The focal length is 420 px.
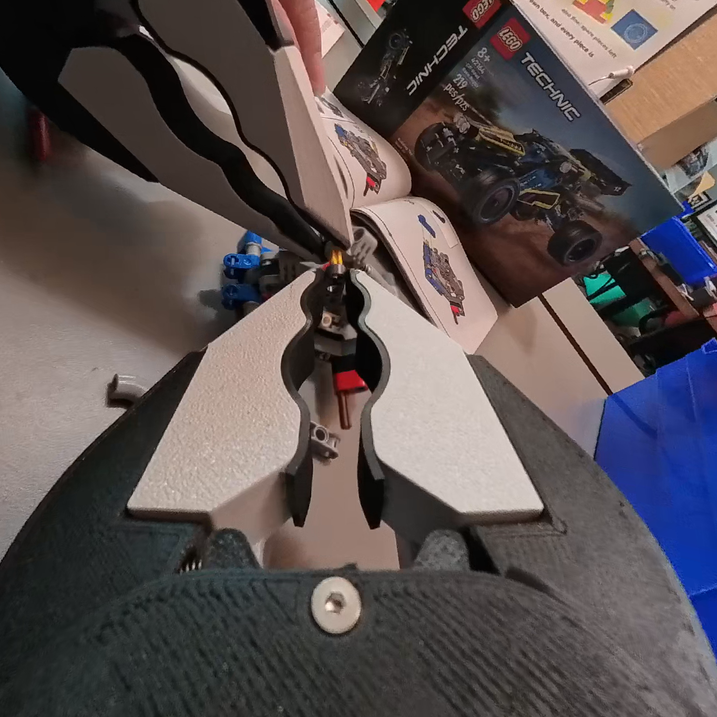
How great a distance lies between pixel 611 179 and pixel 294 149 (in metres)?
0.286

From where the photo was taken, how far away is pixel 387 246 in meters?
0.276

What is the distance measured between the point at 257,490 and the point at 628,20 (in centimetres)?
51.0

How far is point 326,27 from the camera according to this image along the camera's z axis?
0.421 m

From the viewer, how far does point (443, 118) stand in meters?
0.326

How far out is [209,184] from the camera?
13.3cm

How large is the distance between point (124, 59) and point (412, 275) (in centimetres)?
20.4

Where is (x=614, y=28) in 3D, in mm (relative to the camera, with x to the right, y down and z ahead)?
(231, -300, 365)

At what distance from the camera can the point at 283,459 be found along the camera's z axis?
73 mm

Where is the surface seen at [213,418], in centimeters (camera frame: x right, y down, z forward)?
(-2.7, 1.1, 7.9)

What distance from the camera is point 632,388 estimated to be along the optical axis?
0.424 meters

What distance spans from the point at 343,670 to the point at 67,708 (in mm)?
28

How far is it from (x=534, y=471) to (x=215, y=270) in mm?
156

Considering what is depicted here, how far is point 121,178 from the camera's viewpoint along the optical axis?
0.560 feet

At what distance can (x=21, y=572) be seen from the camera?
0.188 ft

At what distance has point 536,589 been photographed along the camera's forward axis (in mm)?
60

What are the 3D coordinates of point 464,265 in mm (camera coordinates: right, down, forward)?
(86, -79, 349)

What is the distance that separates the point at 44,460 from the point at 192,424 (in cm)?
7.1
